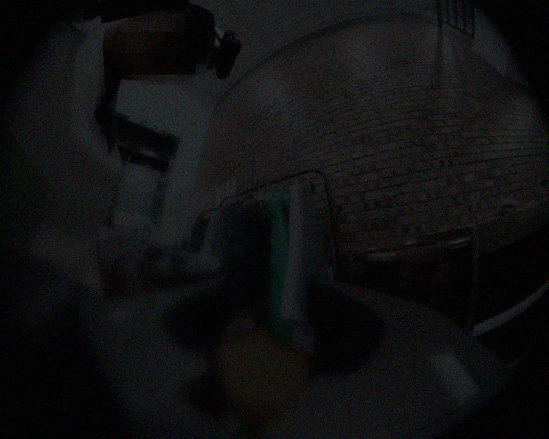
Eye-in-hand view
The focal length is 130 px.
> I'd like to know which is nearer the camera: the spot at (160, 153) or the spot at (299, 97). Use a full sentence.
Of the spot at (160, 153) and the spot at (299, 97), the shallower in depth is the spot at (299, 97).
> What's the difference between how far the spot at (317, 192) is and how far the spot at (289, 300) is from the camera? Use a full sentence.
The additional distance from the camera to the spot at (317, 192), beyond the spot at (289, 300), is 0.47 m.
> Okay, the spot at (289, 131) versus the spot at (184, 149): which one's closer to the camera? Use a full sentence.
Of the spot at (289, 131) and the spot at (184, 149), the one in front from the camera's view is the spot at (289, 131).
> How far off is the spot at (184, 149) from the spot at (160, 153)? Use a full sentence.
Between the spot at (160, 153) and the spot at (184, 149), the distance is 0.48 m.
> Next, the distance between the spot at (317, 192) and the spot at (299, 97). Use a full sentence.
In the real scene, the spot at (317, 192) and the spot at (299, 97) are separated by 1.14 m, point to point.
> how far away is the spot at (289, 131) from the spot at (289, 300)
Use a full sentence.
As the crow flies, the spot at (289, 300) to the spot at (289, 131) is 1.32 m.
